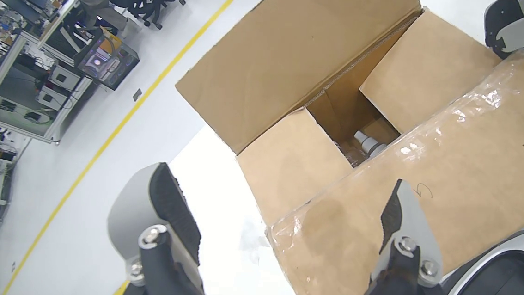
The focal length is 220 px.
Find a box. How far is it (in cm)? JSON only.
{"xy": [342, 51], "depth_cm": 28.4}
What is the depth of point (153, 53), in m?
2.19
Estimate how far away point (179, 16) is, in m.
2.22
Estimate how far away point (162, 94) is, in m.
1.88
